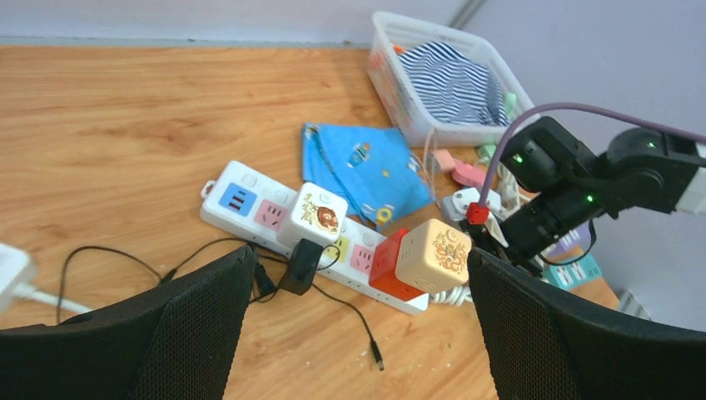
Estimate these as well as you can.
Q1. Does the right side of the frame lie nearer to the white power strip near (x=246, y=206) than the left side does?
A: yes B: no
A1. B

Q2. Would packing the black plug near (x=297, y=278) away shrink the tally of items right of the gripper in the camera's view?
A: yes B: no
A2. B

